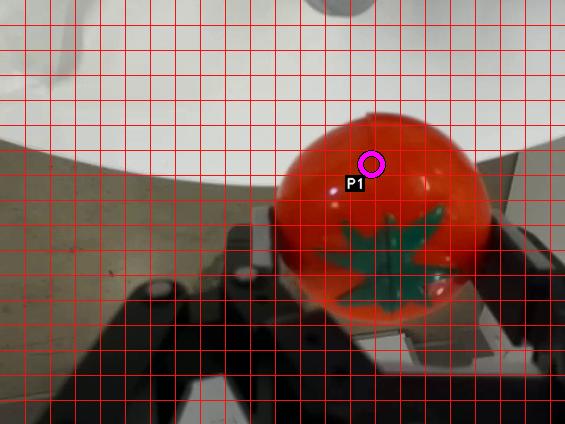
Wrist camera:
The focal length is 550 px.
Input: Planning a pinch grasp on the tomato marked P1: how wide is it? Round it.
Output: 6 centimeters
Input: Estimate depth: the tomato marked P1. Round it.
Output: 14 centimeters
